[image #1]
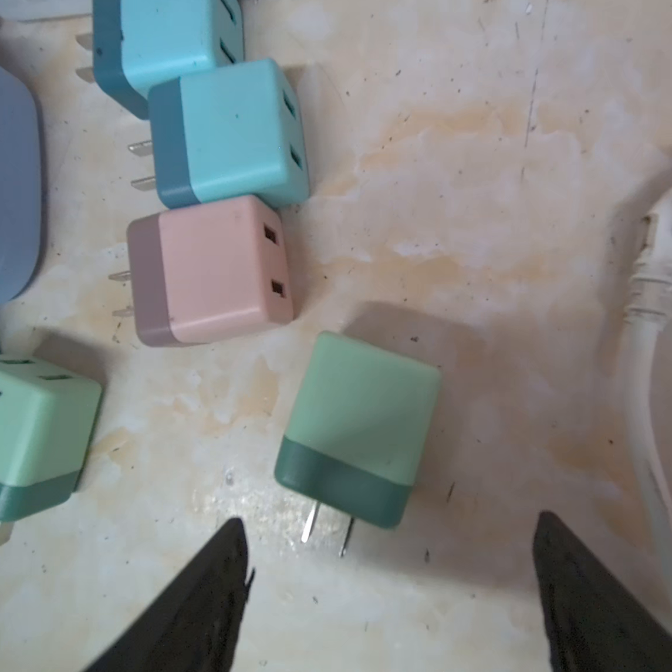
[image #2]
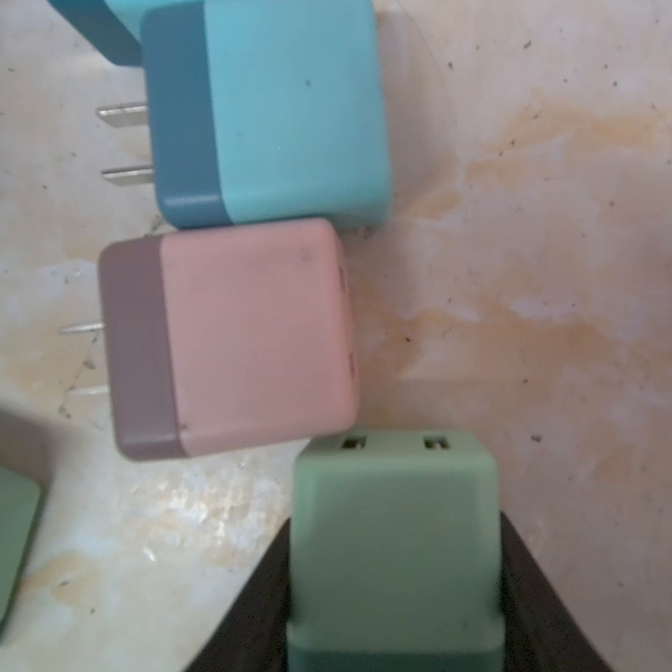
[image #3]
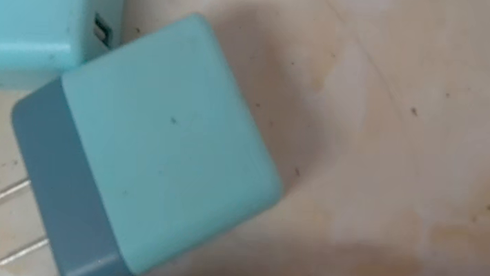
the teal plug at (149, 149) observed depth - 3.5 inches
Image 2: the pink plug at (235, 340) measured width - 1.9 inches
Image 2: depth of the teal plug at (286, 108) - 3.0 inches
